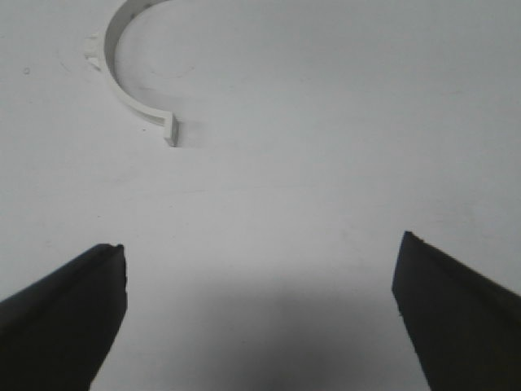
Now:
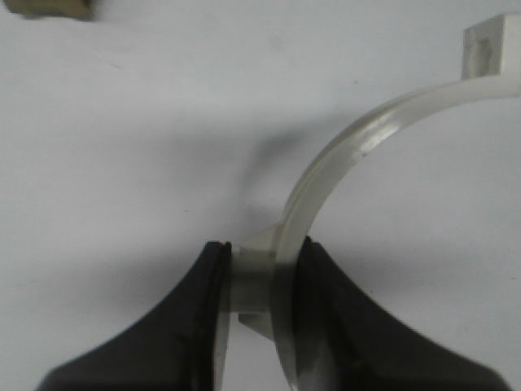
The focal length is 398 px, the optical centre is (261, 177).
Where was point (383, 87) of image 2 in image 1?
out of view
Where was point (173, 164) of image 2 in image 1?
[388, 20]
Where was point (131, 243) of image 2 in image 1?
[365, 62]
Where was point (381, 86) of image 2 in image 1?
out of view
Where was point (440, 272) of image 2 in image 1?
out of view
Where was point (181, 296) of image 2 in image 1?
on the gripper
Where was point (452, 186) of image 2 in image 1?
out of view
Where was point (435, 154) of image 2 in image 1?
out of view
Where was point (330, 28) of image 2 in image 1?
out of view
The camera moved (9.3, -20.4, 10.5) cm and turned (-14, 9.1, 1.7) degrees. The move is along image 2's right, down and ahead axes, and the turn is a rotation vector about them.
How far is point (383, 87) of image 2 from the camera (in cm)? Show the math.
In image 1: out of view, so can't triangulate
Depth by eye ≈ 21.5 cm
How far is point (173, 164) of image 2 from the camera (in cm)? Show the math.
In image 1: (388, 20)
Lens distortion: small
With the camera's turn undone = (388, 20) rotated by (14, -9.1, -1.7) degrees = (327, -101)
Disparity in y = -101 - 164 = -265 px
Pixels from centre = -101 - 177 = -278 px
Depth = (focal length × move down - pixels from centre × move ahead) / disparity = (398 × (-20.4) - (-278) × 10.5) / (-265) = (-8119.2 - (-2919)) / (-265) = -5200.2 / (-265) = 19.6 cm
